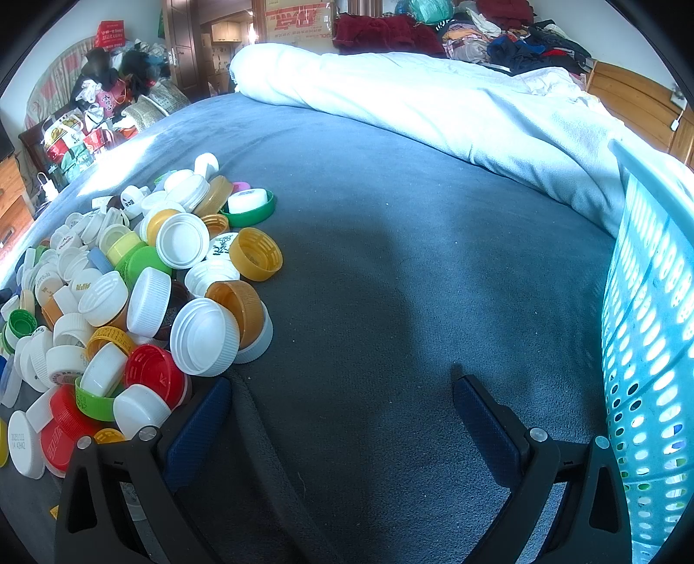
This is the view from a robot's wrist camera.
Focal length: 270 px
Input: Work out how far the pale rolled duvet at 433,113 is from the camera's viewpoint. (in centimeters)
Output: 29.6 centimeters
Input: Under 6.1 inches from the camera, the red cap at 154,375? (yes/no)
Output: yes
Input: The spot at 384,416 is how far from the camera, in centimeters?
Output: 9.8 centimeters
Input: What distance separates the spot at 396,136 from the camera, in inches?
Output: 12.9 inches
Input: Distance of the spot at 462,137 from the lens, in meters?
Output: 0.272 meters
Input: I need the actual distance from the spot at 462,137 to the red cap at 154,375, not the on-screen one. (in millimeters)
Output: 382 millimeters
